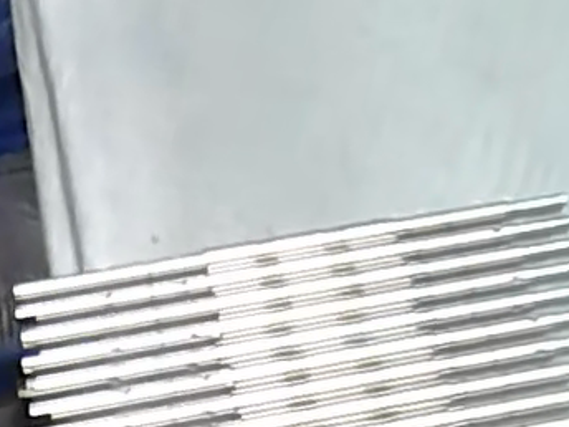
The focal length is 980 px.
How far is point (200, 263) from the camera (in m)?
0.371
